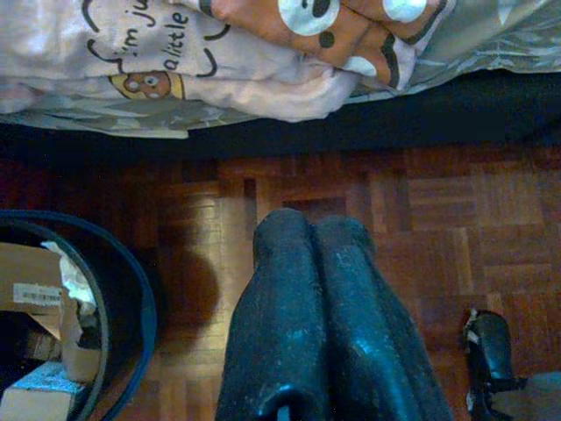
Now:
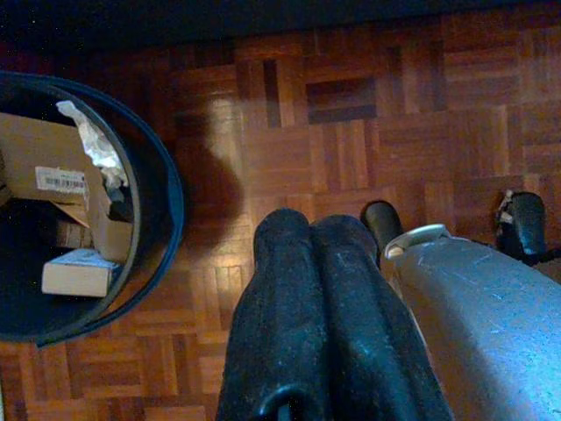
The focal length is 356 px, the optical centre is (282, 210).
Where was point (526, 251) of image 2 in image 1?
[493, 374]
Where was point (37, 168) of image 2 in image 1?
[15, 285]
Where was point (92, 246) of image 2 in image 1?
[60, 360]
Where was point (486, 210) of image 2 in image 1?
[453, 327]
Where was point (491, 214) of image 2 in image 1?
[458, 332]
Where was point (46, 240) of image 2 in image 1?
[15, 352]
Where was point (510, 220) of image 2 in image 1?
[476, 340]
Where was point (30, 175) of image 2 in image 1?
[8, 290]
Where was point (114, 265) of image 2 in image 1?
[79, 387]
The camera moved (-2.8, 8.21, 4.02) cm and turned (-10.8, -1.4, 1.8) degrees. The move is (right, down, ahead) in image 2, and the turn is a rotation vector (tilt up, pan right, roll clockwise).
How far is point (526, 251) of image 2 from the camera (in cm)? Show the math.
In image 1: (493, 374)
Lens distortion: small
Without the rotation = (493, 374) rotated by (10.8, 1.4, -1.8) degrees = (495, 294)
Parallax in y = 294 - 251 = 43 px
Pixels from centre = 294 - 210 = 84 px
Depth = (focal length * move down - pixels from centre * move ahead) / parallax = (356 * 8.21 - 84 * 4.02) / 43 = (2922.76 - 337.68) / 43 = 2585.08 / 43 = 60.1 cm
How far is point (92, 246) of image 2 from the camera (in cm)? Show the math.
In image 1: (60, 360)
Lens distortion: small
Without the rotation = (60, 360) rotated by (10.8, 1.4, -1.8) degrees = (88, 291)
Parallax in y = 291 - 246 = 45 px
Pixels from centre = 291 - 210 = 81 px
Depth = (focal length * move down - pixels from centre * move ahead) / parallax = (356 * 8.21 - 81 * 4.02) / 45 = (2922.76 - 325.62) / 45 = 2597.14 / 45 = 57.7 cm
